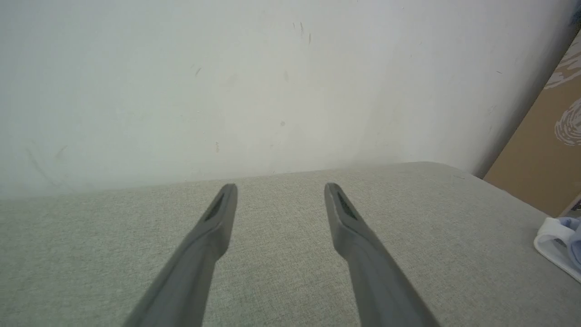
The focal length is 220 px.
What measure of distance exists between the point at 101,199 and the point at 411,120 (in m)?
0.646

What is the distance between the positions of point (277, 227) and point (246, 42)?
0.948 ft

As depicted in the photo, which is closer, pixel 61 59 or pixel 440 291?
pixel 440 291

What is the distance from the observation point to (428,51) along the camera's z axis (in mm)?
484

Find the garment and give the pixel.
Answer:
(560, 240)

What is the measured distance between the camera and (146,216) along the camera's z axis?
0.217 meters

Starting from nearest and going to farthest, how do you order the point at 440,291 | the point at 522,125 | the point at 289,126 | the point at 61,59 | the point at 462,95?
the point at 440,291, the point at 61,59, the point at 289,126, the point at 462,95, the point at 522,125

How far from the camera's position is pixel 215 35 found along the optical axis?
0.322 meters

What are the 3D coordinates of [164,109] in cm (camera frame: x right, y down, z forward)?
(-19.9, -10.2, 34.7)

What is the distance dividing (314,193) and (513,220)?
1.012 ft

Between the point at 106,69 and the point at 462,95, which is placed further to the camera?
the point at 462,95

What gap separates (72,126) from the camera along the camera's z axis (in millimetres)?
312

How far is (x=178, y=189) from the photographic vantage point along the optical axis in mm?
271

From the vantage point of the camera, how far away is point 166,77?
0.326 metres

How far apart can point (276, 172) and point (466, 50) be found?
55.5 centimetres

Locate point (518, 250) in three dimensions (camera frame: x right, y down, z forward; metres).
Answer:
(0.274, 0.092, 0.254)

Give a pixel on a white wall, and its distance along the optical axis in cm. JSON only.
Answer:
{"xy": [227, 91], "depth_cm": 36.9}

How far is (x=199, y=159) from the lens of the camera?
41.2 centimetres

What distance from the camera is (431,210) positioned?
298 millimetres
